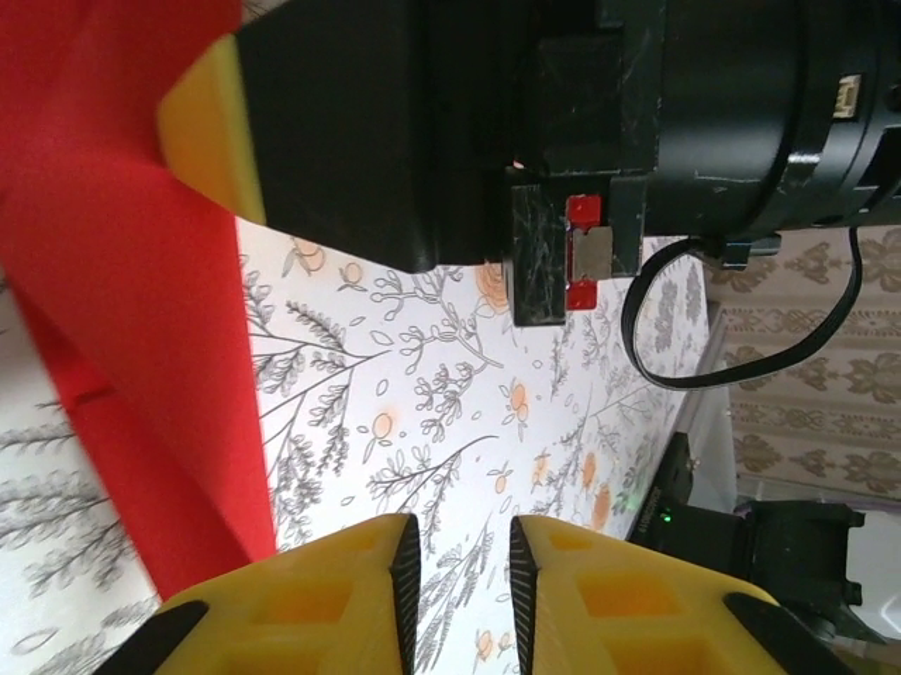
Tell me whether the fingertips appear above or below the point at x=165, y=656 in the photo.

In the photo, the fingertips are above the point at x=165, y=656.

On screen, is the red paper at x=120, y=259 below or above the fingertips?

In the photo, the red paper at x=120, y=259 is above the fingertips.

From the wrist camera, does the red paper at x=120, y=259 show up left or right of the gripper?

The red paper at x=120, y=259? left.

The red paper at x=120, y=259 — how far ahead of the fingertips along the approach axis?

The red paper at x=120, y=259 is 1.9 inches ahead.

